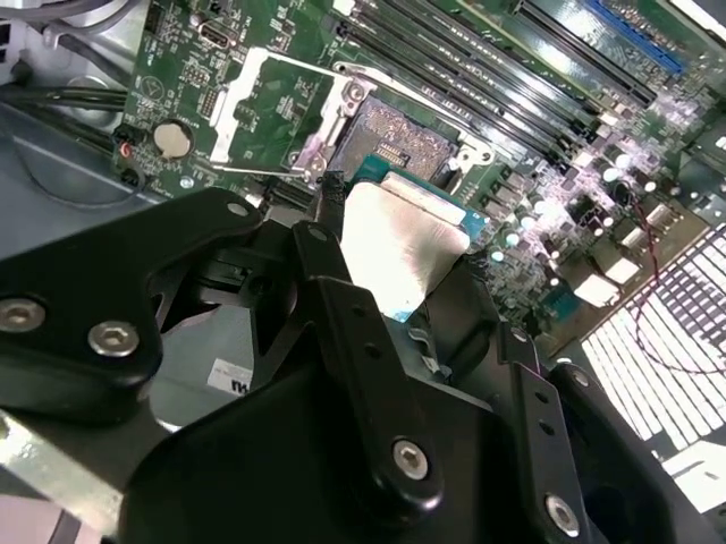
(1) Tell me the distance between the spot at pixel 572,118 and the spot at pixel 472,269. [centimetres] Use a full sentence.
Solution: The distance of the spot at pixel 572,118 from the spot at pixel 472,269 is about 14.8 centimetres.
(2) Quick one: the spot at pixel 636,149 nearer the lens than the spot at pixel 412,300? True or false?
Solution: false
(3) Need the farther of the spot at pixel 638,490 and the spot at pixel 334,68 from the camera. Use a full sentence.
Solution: Given the spot at pixel 638,490 and the spot at pixel 334,68, the farther one from the lens is the spot at pixel 334,68.
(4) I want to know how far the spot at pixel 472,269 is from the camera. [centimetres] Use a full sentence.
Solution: The picture puts the spot at pixel 472,269 at a depth of 14.5 centimetres.
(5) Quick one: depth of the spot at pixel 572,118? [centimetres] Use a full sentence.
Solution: Measured from the camera, the spot at pixel 572,118 is 24.1 centimetres away.
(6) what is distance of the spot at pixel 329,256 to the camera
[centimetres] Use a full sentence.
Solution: In this image, the depth of the spot at pixel 329,256 is roughly 10.3 centimetres.
